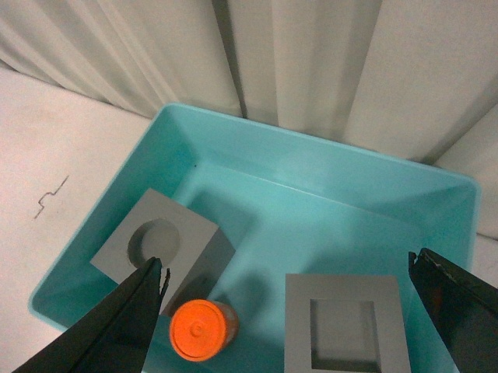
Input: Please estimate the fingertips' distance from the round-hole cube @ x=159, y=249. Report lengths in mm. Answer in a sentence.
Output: Distance from the claw tips to the round-hole cube @ x=159, y=249 is estimated at 218 millimeters.
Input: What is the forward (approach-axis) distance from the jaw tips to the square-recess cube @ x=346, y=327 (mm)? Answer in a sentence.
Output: Only counting the approach direction, the square-recess cube @ x=346, y=327 is forward of the fingertip plane by 81 millimeters.
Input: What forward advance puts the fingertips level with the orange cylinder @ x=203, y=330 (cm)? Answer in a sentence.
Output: In the pointing direction, the distance still to close between the jaws and the orange cylinder @ x=203, y=330 is 8.1 centimeters.
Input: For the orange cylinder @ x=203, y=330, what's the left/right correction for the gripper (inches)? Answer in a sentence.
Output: The lateral shift required before the jaws line up with the orange cylinder @ x=203, y=330 is 1.8 inches left.
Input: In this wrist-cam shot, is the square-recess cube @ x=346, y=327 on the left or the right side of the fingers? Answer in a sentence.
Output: Aligning the TCP with the square-recess cube @ x=346, y=327 requires a shift to the right.
